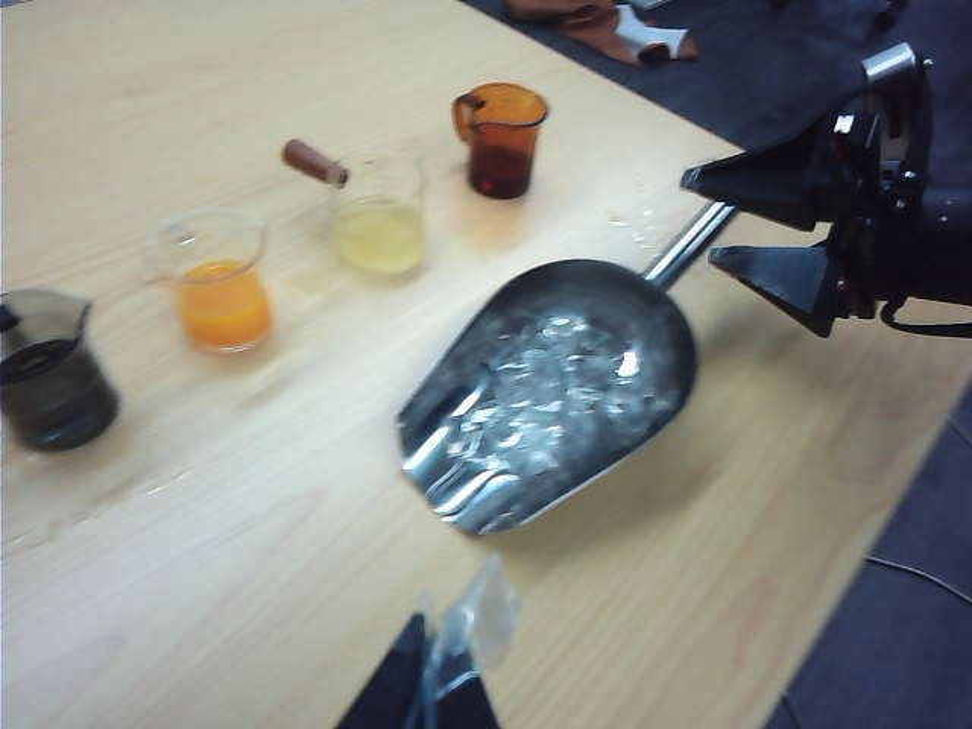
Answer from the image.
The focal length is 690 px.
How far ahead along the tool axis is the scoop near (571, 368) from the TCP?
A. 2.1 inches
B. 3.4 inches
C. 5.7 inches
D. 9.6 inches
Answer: D
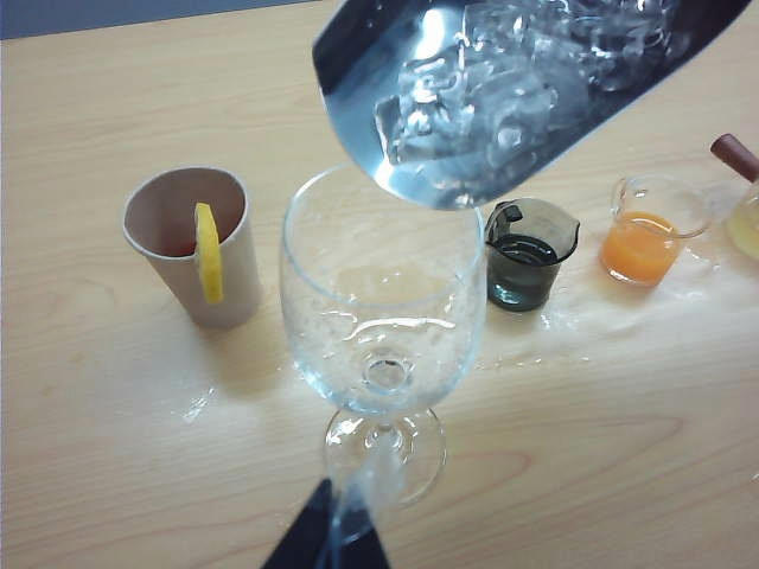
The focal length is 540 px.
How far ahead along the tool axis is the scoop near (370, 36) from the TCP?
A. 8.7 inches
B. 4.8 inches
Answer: B
